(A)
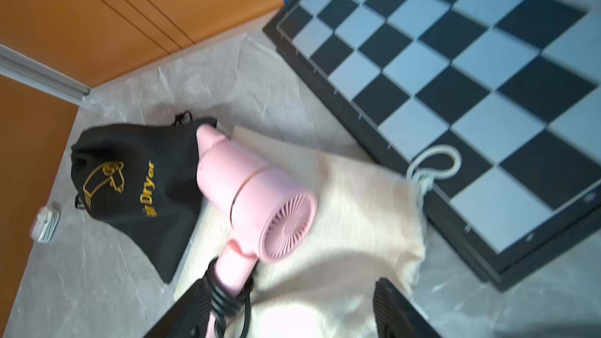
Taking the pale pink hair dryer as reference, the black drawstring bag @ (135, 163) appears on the left side in the photo.
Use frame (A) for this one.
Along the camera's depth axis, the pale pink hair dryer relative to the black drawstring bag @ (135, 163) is closer.
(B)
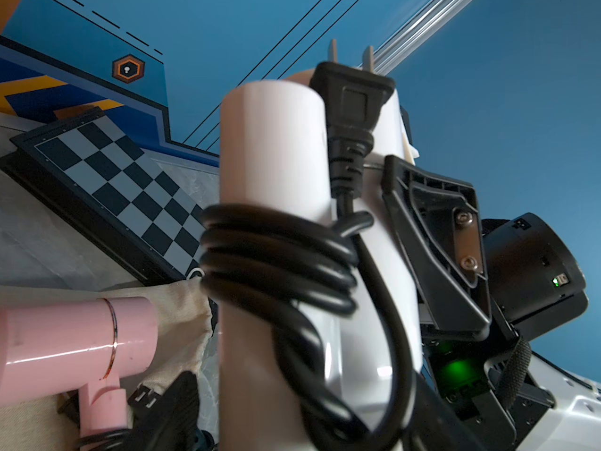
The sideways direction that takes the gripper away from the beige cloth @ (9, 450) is right.
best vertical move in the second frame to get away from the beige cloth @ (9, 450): up
